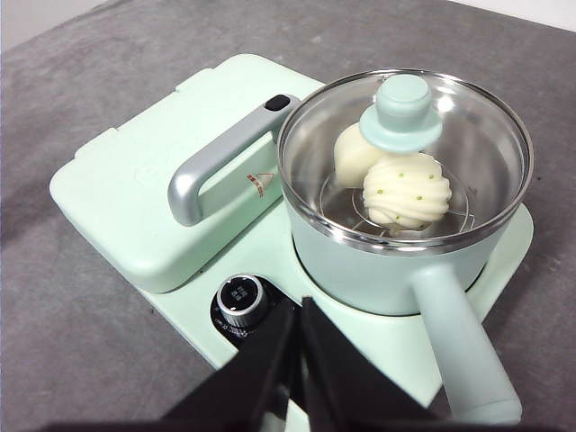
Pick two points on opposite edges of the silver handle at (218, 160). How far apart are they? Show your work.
Real size: about 12.7 cm
Endpoints: (172, 213), (276, 95)
Size in the image = sqrt((276 - 172)^2 + (213 - 95)^2) = 157 px
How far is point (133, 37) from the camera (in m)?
0.682
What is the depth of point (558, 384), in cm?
30.0
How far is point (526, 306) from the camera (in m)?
0.339
